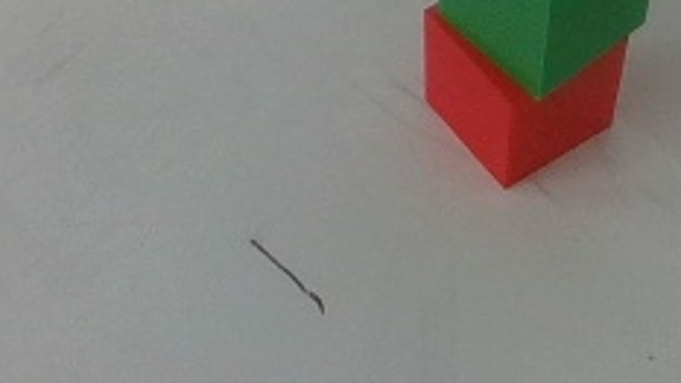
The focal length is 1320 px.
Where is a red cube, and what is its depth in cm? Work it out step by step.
Position in the image: (518, 130)
Endpoints: (426, 88), (610, 122)
Size in pixels = sqrt((610 - 426)**2 + (122 - 88)**2) = 187 px
Real size ~ 6.8 cm
Distance from the camera = focal length * real size / size in pixels = 1320 * 6.8 / 187 = 48.0 cm
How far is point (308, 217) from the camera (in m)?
0.468
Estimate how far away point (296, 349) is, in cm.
44.3
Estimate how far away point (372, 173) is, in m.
0.478
